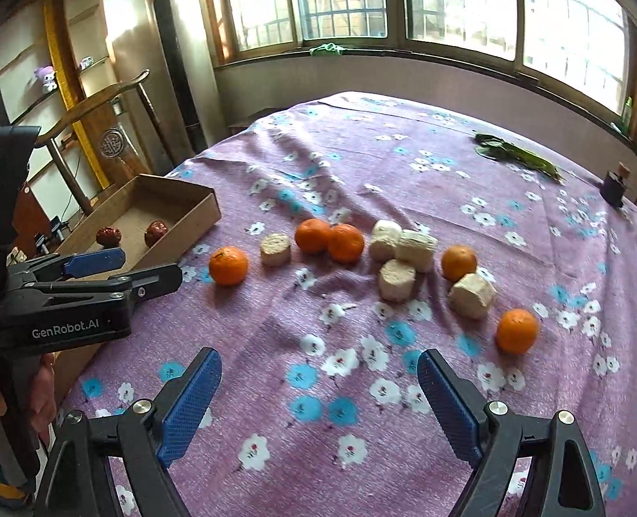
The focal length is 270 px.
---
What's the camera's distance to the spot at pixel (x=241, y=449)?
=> 14 centimeters
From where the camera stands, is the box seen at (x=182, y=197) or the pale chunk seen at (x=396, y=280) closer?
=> the pale chunk
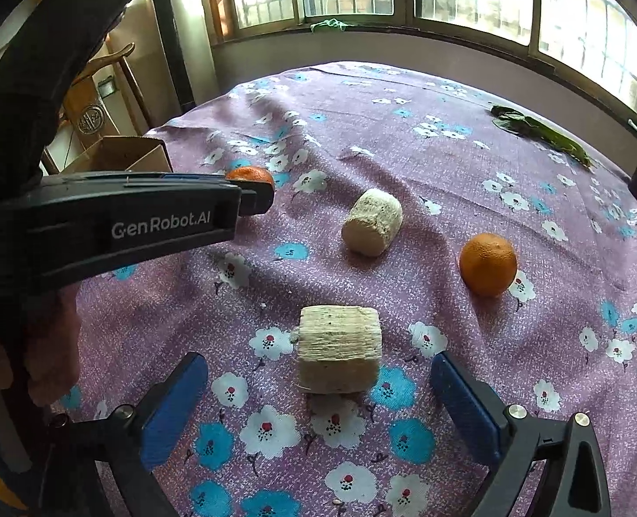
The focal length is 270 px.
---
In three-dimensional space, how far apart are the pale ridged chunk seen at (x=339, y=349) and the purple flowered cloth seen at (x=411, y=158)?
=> 20 centimeters
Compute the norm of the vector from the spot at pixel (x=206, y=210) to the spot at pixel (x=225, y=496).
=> 11 centimeters
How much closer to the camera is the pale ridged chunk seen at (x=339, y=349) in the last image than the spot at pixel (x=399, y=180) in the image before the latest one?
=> 24 centimeters
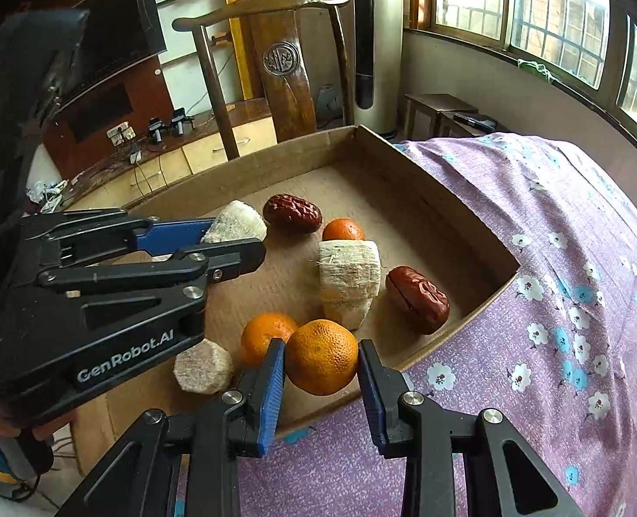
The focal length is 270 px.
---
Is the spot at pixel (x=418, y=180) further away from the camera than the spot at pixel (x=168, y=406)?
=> yes
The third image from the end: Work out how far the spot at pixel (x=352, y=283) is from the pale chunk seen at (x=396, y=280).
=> 4 centimeters
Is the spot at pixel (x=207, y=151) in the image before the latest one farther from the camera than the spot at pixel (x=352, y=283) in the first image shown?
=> yes
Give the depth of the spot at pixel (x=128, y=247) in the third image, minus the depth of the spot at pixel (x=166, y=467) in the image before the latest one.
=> 4 centimeters
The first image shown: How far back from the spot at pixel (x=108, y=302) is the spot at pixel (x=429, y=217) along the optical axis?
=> 19 centimeters
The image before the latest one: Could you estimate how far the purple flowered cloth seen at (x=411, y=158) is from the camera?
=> 22 centimeters
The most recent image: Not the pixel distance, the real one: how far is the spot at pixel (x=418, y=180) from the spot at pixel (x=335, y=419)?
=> 19 centimeters
